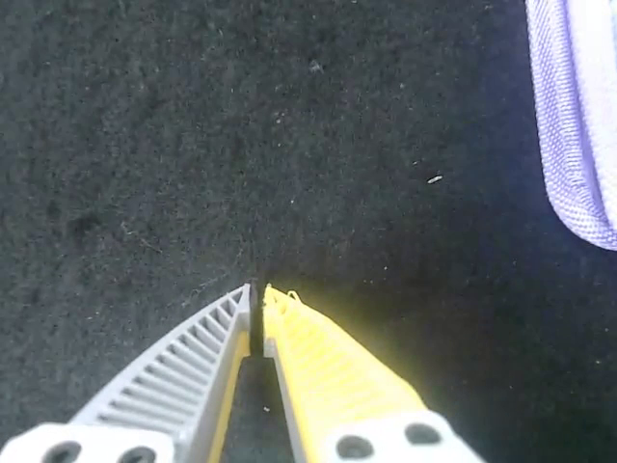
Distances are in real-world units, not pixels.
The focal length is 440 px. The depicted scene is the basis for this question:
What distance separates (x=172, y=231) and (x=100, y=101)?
50 millimetres

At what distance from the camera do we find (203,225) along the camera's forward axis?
14.3cm

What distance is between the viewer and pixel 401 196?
138 mm

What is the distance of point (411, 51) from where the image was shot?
141 millimetres

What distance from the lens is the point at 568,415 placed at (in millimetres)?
133

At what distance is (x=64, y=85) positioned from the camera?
0.148 meters

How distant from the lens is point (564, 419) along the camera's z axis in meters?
0.133

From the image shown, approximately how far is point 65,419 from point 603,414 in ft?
0.546

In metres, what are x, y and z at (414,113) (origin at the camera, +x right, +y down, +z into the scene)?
(0.037, -0.036, 0.140)

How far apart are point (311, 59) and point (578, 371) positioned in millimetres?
129

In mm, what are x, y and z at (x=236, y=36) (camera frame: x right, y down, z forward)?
(-20, -63, 147)

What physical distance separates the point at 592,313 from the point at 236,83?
0.134 metres

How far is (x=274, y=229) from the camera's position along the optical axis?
142 mm

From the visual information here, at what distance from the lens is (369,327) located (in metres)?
0.138

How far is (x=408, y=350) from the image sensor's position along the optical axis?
13.7 centimetres

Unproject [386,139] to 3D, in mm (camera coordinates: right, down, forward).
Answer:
(28, -28, 140)

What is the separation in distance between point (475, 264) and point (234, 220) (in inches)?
3.04

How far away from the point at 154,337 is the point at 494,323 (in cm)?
10.6
